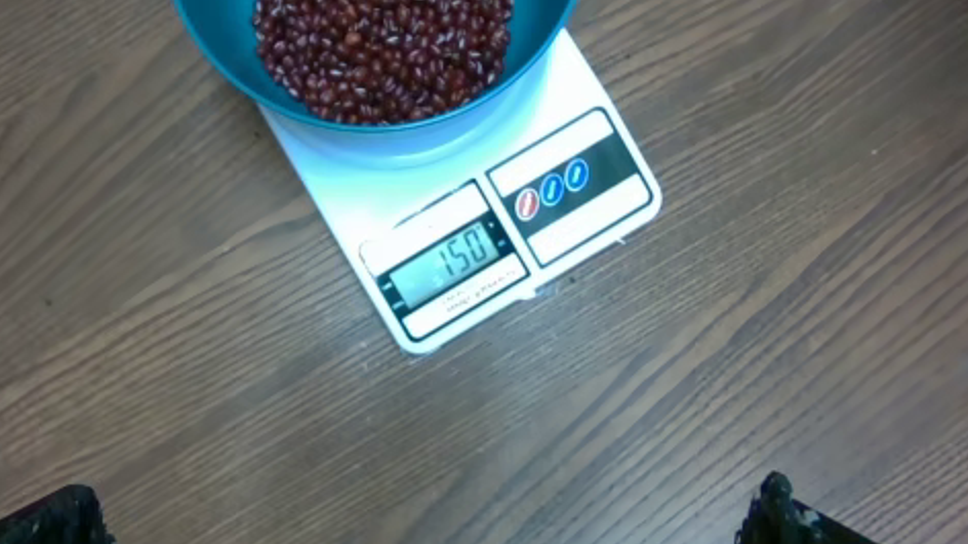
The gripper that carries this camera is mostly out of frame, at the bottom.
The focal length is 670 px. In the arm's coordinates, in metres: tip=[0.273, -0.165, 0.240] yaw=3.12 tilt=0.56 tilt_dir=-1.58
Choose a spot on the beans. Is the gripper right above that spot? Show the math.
Beans: at (382, 21)
Where the gripper would land: (435, 405)
Error right in the picture: about -0.025 m
Error up in the picture: about 0.172 m
Picture right, in the arm's axes = (cos(yaw), sin(yaw)) = (cos(3.12), sin(3.12)) = (-1.000, 0.022)
Picture up, in the arm's axes = (-sin(yaw), cos(yaw)) = (-0.022, -1.000)
Move = error right * picture right + error up * picture up = -0.025 * (-1.000, 0.022) + 0.172 * (-0.022, -1.000) = (0.021, -0.173) m
New position = tip + move = (0.273, -0.165) + (0.021, -0.173) = (0.294, -0.338) m
Length of the move = sqrt(0.021^2 + (-0.173)^2) = 0.174 m
Lined up (within 0.02 m)? 0.174 >= 0.02, so no
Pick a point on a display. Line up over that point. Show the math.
Display: at (450, 257)
Where the gripper would land: (435, 405)
Error right in the picture: about 0.007 m
Error up in the picture: about 0.074 m
Picture right, in the arm's axes = (cos(yaw), sin(yaw)) = (cos(3.12), sin(3.12)) = (-1.000, 0.022)
Picture up, in the arm's axes = (-sin(yaw), cos(yaw)) = (-0.022, -1.000)
Move = error right * picture right + error up * picture up = 0.007 * (-1.000, 0.022) + 0.074 * (-0.022, -1.000) = (-0.009, -0.074) m
New position = tip + move = (0.273, -0.165) + (-0.009, -0.074) = (0.264, -0.239) m
Length of the move = sqrt((-0.009)^2 + (-0.074)^2) = 0.075 m
Lined up before the move (within 0.02 m)? 0.075 >= 0.02, so no
